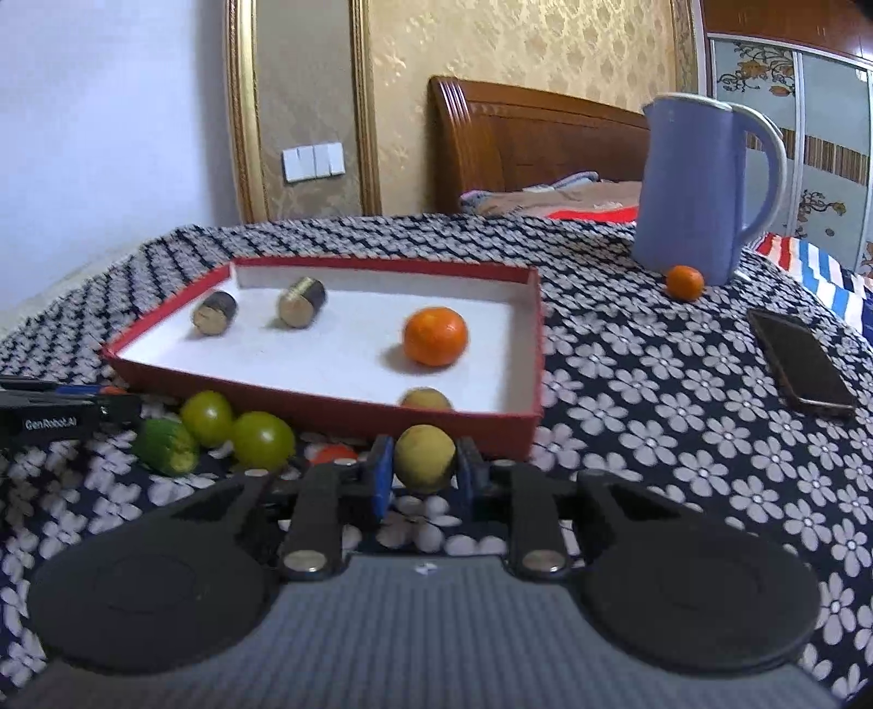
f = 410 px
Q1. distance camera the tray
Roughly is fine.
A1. 0.28 m

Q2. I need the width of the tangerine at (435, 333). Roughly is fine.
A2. 0.04 m

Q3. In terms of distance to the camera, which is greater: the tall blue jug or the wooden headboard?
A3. the wooden headboard

